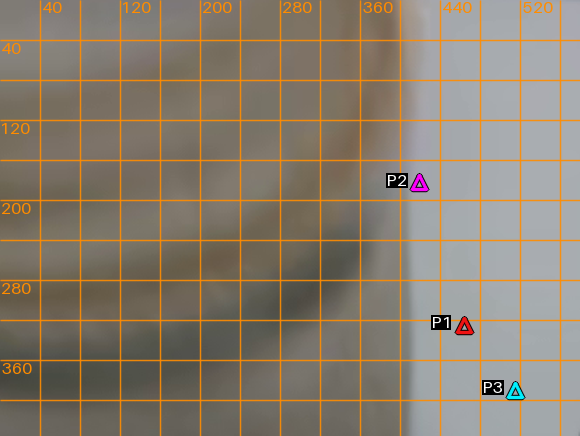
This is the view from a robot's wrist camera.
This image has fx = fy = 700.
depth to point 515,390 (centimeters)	12.3
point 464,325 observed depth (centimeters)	13.1
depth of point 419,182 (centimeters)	15.2
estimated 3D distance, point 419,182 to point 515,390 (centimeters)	4.8
